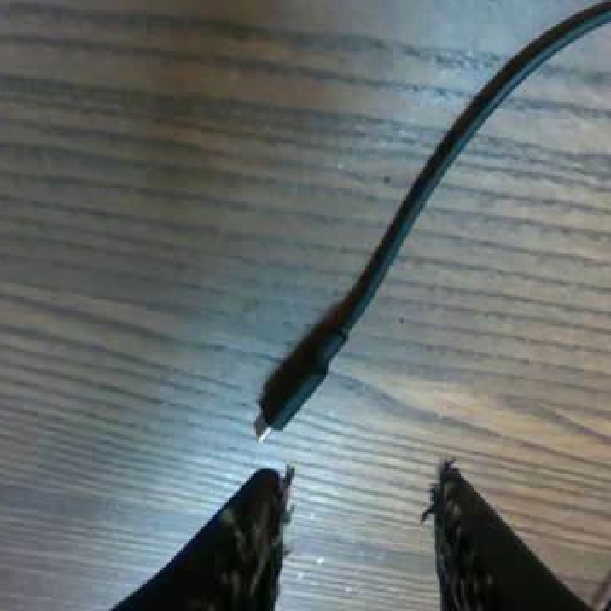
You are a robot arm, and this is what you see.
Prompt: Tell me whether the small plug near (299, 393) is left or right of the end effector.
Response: left

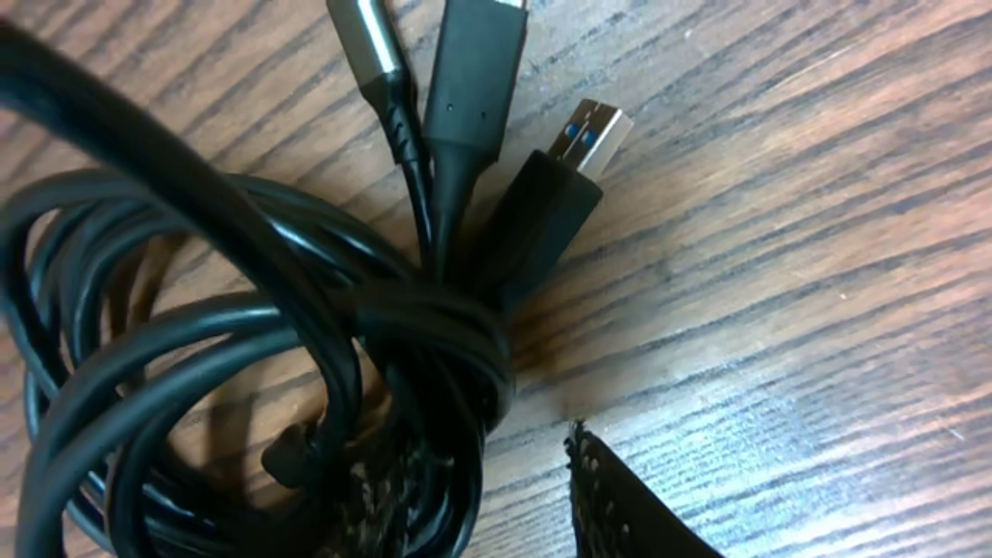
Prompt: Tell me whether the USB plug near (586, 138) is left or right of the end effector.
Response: right

